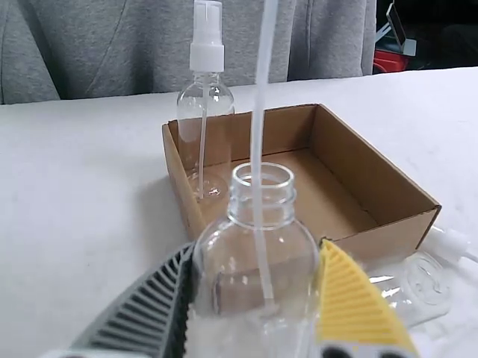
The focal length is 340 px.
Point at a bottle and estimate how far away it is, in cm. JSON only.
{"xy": [206, 97], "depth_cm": 24.0}
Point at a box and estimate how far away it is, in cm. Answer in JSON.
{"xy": [357, 201], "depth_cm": 30.6}
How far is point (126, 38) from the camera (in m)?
0.441
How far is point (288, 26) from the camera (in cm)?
47.2
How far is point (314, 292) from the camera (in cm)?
10.3
